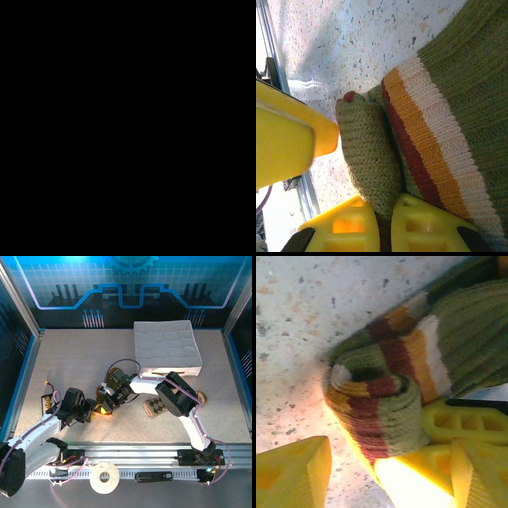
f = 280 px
Question: How deep is the olive-green sock at pixel (478, 322) relative to the fingertips, in the gripper's pointing direction?
Answer: approx. 5.2 cm

Question: How deep is the striped sock at pixel (372, 404) relative to the fingertips, in the gripper's pointing direction?
Answer: approx. 1.2 cm

Question: Say the move that gets the fingers lined up with the olive-green sock at pixel (478, 322).
Answer: 4.0 cm right and 2.6 cm up

Question: Side offset from my fingertips to the striped sock at pixel (372, 404)?
Answer: 0.6 cm left

